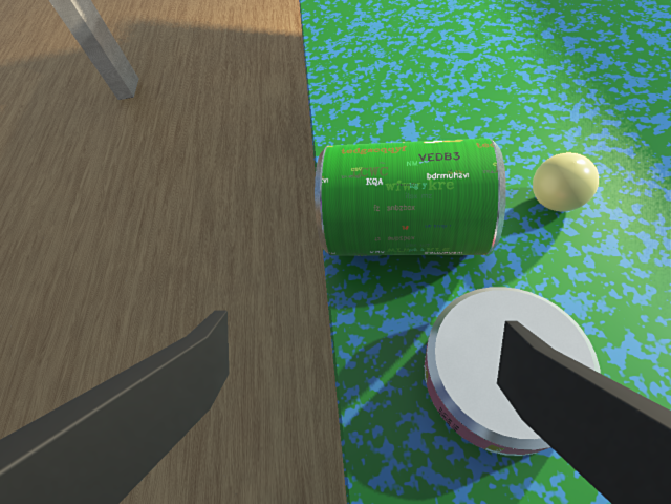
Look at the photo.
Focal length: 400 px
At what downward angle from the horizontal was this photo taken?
57°
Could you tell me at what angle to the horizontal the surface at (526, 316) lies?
0°
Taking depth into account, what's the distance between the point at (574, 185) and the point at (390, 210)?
5.0 inches
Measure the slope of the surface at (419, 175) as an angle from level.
18°
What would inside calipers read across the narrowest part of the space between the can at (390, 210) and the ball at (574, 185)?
1.3 inches
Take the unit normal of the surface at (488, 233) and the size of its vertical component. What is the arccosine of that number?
74°
